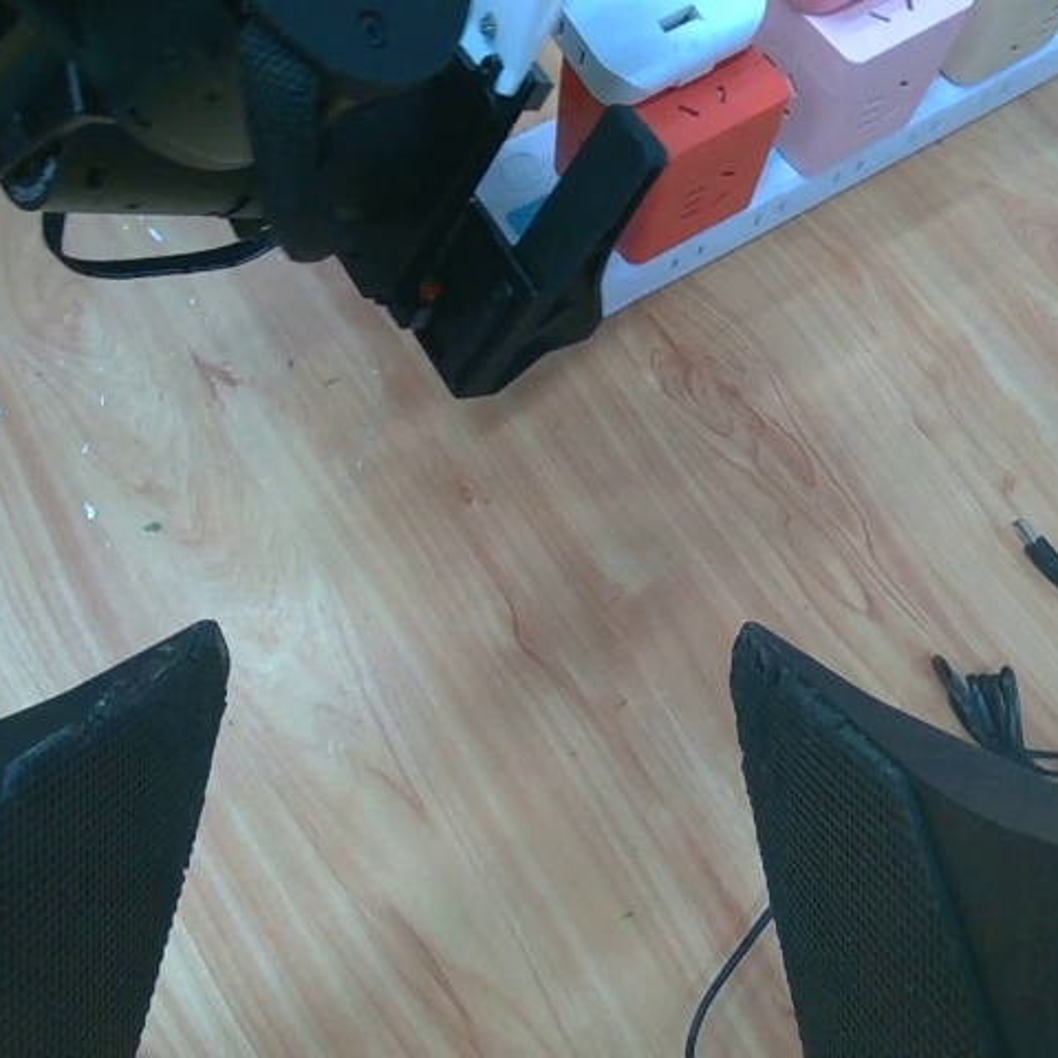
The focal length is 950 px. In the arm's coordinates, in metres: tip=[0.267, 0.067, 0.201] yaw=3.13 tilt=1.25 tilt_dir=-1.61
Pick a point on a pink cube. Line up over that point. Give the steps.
Pink cube: pixel (862, 54)
Where the gripper would land: (458, 783)
Offset right in the picture ≈ 0.132 m
Offset up in the picture ≈ 0.236 m
Picture right, in the arm's axes = (cos(yaw), sin(yaw)) = (cos(3.13), sin(3.13)) = (-1.000, 0.012)
Picture up, in the arm's axes = (-sin(yaw), cos(yaw)) = (-0.012, -1.000)
Move = offset right × picture right + offset up × picture up = 0.132 × (-1.000, 0.012) + 0.236 × (-0.012, -1.000) = (-0.135, -0.234) m
Target = tip + move = (0.267, 0.067) + (-0.135, -0.234) = (0.132, -0.167) m
Length of the move = √((-0.135)² + (-0.234)²) = 0.270 m
Lined up before the move (within 0.02 m)? 0.270 ≥ 0.02, so no
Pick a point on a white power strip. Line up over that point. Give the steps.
White power strip: pixel (519, 181)
Where the gripper would land: (458, 783)
Offset right in the picture ≈ 0.017 m
Offset up in the picture ≈ 0.226 m
Picture right, in the arm's axes = (cos(yaw), sin(yaw)) = (cos(3.13), sin(3.13)) = (-1.000, 0.012)
Picture up, in the arm's axes = (-sin(yaw), cos(yaw)) = (-0.012, -1.000)
Move = offset right × picture right + offset up × picture up = 0.017 × (-1.000, 0.012) + 0.226 × (-0.012, -1.000) = (-0.020, -0.226) m
Target = tip + move = (0.267, 0.067) + (-0.020, -0.226) = (0.247, -0.159) m
Length of the move = √((-0.020)² + (-0.226)²) = 0.227 m
Lined up before the move (within 0.02 m)? 0.227 ≥ 0.02, so no
